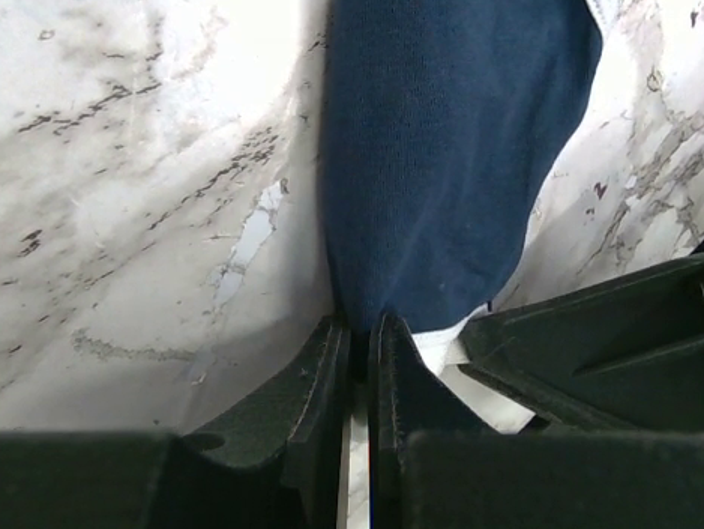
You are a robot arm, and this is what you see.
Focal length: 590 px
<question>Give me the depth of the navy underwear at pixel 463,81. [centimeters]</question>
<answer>13.4 cm from the camera.</answer>
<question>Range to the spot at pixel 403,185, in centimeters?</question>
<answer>Approximately 13.4 cm.</answer>
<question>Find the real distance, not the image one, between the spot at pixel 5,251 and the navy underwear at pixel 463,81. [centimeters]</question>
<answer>I'd say 9.8 cm.</answer>
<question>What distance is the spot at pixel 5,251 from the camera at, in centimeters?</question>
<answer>It's roughly 9.9 cm from the lens.</answer>
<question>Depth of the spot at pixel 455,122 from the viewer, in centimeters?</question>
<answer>Roughly 13.7 cm.</answer>
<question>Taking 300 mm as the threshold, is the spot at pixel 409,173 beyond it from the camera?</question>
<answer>No.</answer>
